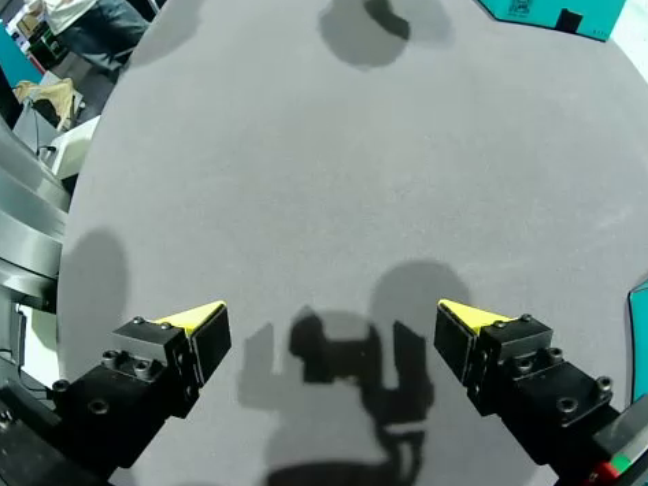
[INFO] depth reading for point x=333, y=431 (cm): 17.9
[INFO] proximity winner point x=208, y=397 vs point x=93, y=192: point x=208, y=397
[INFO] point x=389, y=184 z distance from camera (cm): 22.6
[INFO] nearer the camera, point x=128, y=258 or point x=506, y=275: point x=506, y=275
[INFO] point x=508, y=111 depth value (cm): 23.0
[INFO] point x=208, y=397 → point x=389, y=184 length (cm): 22.7
